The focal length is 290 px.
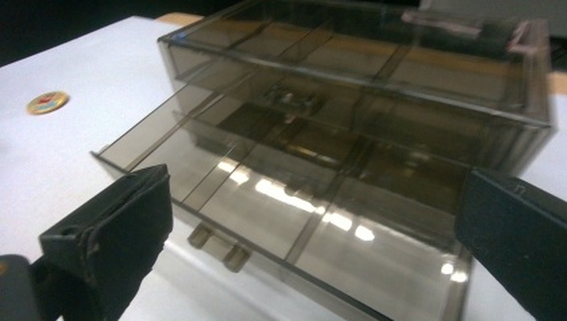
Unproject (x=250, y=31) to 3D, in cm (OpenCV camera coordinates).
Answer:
(-3.1, -12.2, 27.4)

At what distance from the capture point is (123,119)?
323 mm

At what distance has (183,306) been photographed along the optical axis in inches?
6.84

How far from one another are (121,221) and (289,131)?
14.9 cm

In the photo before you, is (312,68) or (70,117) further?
(70,117)

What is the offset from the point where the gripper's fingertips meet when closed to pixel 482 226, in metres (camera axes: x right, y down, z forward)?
(0.046, 0.012, -0.033)

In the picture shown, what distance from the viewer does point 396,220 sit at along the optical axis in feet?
0.64

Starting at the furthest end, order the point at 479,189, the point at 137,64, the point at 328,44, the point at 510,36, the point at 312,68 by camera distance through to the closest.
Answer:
the point at 137,64
the point at 328,44
the point at 510,36
the point at 312,68
the point at 479,189

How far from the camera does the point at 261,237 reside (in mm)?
205

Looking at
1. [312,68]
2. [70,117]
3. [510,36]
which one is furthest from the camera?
[70,117]

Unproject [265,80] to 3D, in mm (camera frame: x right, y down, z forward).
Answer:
(-11, -49, 181)

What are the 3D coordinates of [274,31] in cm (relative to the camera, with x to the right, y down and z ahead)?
(-0.8, -12.8, 28.9)

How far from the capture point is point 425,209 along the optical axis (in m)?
0.18

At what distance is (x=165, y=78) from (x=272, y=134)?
24.9 cm

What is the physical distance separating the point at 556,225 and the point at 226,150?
0.22m

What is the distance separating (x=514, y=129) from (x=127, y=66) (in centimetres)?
46.0

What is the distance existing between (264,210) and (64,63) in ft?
1.43

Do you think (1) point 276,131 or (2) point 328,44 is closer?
(1) point 276,131

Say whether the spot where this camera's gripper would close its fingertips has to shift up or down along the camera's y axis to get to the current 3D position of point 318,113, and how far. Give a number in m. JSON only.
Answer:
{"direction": "up", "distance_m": 0.034}

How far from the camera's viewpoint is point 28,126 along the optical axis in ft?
1.06

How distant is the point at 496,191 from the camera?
7.4cm

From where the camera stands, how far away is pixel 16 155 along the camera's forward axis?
0.29 meters

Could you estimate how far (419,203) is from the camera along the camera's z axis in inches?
6.94

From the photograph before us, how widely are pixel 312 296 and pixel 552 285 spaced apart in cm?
10.3

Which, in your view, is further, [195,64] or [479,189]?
[195,64]

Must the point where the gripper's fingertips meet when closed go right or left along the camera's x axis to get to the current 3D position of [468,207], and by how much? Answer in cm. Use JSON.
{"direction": "right", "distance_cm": 4.5}

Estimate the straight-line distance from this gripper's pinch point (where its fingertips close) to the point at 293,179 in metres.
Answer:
0.12
